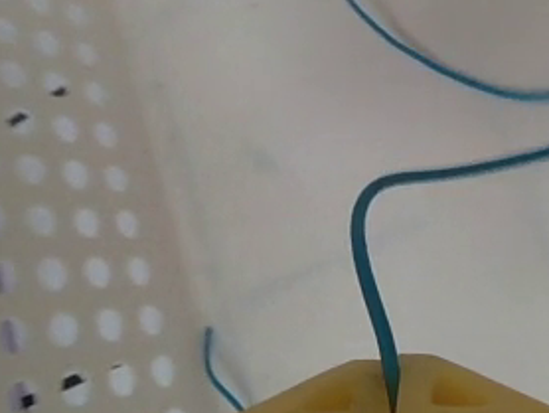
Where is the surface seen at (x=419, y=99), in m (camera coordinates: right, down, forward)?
(0.041, -0.030, 0.216)

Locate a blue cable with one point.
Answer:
(536, 97)

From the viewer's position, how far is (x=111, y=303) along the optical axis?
23.1 cm

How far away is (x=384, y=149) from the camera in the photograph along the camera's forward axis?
0.726 ft

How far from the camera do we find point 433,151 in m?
0.214

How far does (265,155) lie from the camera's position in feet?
0.793

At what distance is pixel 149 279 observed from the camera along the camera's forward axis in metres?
0.245

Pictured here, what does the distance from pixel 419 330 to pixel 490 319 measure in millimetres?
20

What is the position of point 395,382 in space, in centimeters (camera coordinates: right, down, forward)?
(1.3, 1.9, 8.4)

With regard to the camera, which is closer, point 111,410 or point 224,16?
point 111,410

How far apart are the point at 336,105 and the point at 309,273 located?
0.163 feet

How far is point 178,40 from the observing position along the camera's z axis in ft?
0.861

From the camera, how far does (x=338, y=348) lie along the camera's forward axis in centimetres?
22.5

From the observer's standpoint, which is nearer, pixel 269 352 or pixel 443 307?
pixel 443 307

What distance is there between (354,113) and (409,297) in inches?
2.17

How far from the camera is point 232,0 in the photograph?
252 mm

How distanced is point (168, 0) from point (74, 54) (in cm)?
3.7

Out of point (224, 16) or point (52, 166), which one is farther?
point (224, 16)
